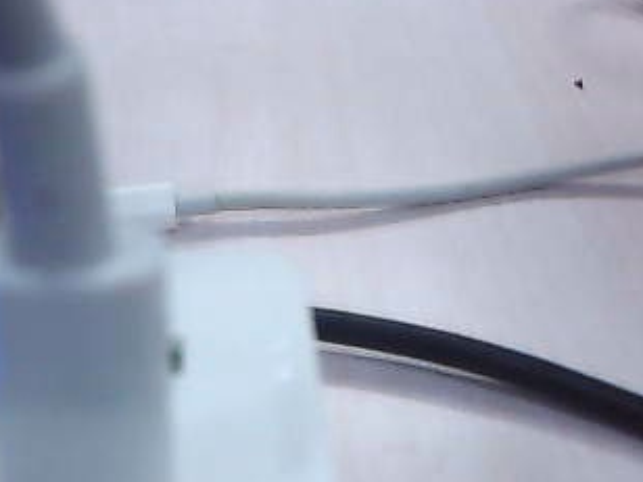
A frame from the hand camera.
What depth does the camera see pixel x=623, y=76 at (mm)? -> Approximately 297 millimetres.
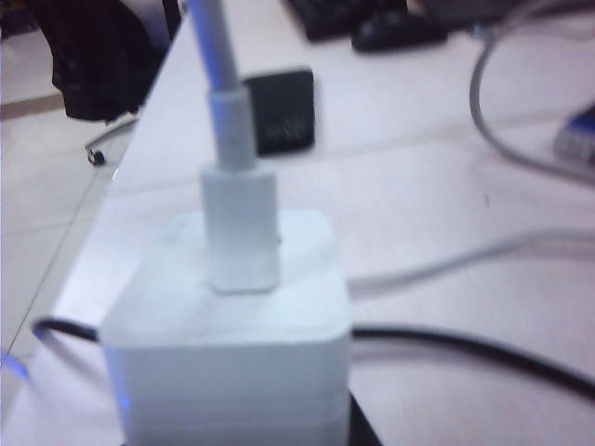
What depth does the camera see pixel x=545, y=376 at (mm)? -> Approximately 187 millimetres.
